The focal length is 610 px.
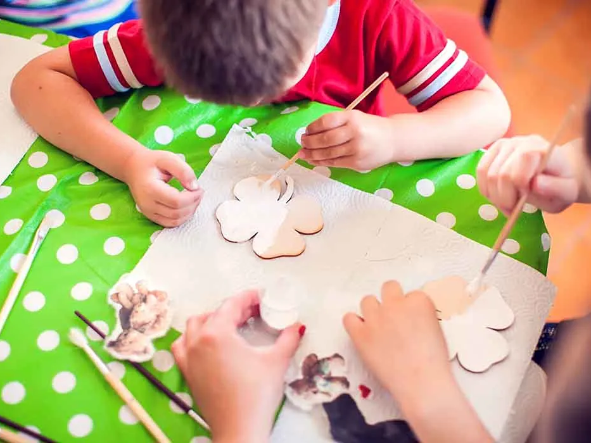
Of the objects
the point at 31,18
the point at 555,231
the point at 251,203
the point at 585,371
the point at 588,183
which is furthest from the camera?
the point at 555,231

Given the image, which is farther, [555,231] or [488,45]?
[555,231]

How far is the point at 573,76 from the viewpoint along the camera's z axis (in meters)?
1.31

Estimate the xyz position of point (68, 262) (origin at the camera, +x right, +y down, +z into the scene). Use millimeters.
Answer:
(-220, 40, 582)

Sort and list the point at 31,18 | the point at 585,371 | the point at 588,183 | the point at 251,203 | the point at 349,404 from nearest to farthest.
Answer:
the point at 585,371 < the point at 588,183 < the point at 349,404 < the point at 251,203 < the point at 31,18

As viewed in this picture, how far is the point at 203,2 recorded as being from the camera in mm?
412

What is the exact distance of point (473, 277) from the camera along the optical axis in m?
0.56

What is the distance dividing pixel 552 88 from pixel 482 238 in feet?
2.79

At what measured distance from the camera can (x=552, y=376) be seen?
42cm

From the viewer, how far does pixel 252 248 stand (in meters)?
0.59

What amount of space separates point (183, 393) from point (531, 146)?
39 centimetres

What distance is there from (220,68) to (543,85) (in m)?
1.05

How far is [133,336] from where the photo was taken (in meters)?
0.54

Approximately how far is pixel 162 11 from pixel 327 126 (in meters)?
0.22

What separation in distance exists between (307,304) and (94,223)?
23 cm

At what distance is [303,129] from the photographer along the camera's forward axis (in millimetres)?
655

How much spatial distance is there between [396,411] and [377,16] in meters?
0.40

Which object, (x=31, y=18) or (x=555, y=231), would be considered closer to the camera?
(x=31, y=18)

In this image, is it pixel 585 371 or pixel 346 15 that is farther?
pixel 346 15

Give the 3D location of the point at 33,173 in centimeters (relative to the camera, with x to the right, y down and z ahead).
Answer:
(-28, -5, 65)

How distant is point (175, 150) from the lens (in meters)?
0.65

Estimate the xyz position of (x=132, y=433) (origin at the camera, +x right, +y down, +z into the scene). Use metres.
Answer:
(-0.14, 0.18, 0.50)

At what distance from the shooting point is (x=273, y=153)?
64 cm
